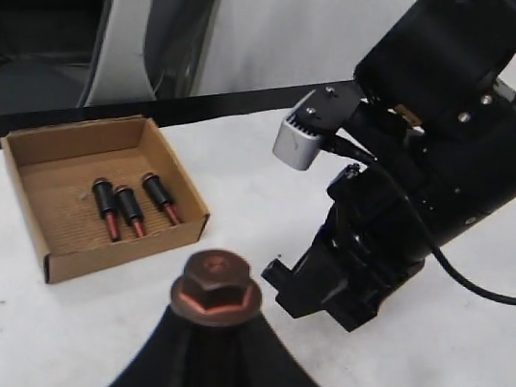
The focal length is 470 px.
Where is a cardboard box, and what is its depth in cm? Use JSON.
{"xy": [55, 163], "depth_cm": 50.6}
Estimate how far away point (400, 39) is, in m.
0.247
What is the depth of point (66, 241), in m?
0.441
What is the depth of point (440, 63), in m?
0.241
